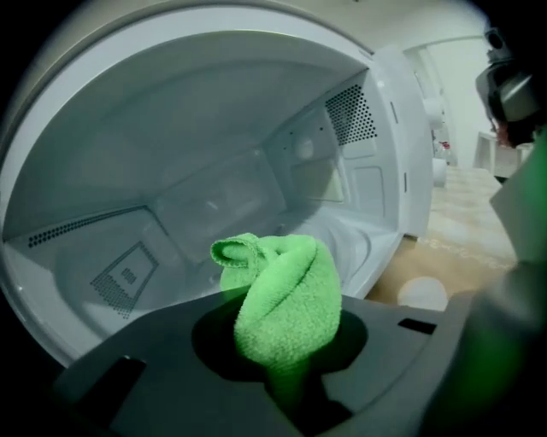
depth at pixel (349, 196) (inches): 6.5
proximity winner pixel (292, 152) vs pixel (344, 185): pixel (344, 185)
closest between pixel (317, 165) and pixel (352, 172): pixel (352, 172)
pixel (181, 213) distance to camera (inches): 8.7
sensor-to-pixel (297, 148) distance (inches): 7.8
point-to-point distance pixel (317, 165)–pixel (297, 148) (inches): 1.8
